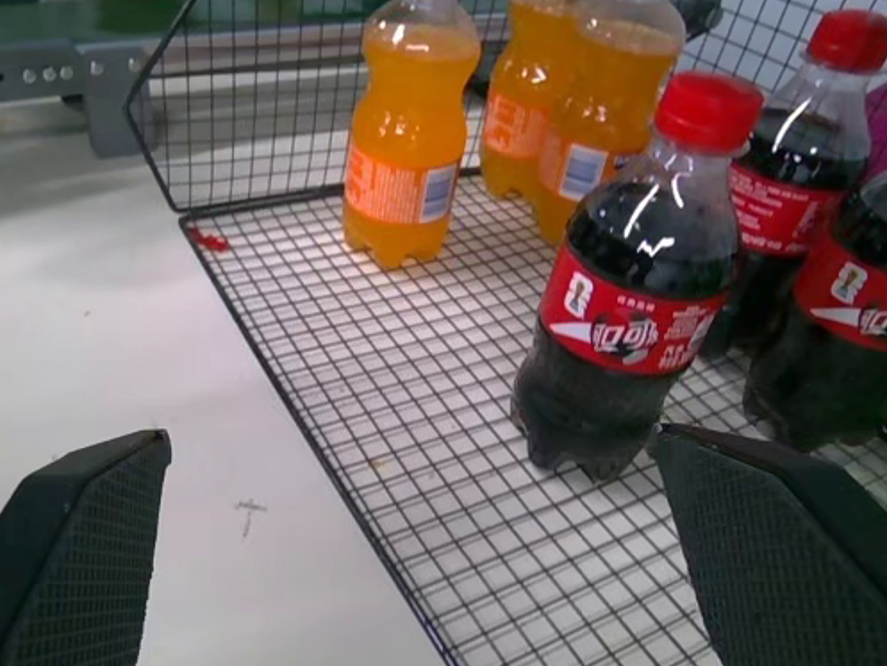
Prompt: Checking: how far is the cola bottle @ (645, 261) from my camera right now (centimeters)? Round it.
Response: 24 cm

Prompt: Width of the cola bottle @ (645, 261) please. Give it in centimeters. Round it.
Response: 6 cm

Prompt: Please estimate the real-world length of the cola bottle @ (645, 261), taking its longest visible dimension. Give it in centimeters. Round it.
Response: 14 cm

